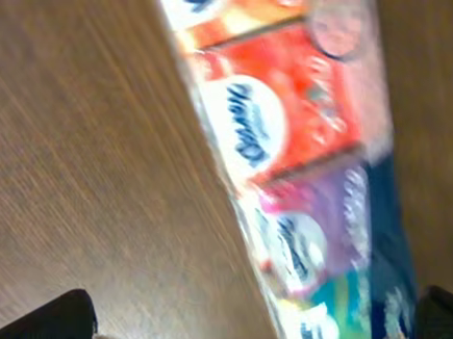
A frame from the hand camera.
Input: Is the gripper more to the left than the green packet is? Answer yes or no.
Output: Yes.
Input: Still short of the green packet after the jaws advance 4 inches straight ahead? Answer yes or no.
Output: No.
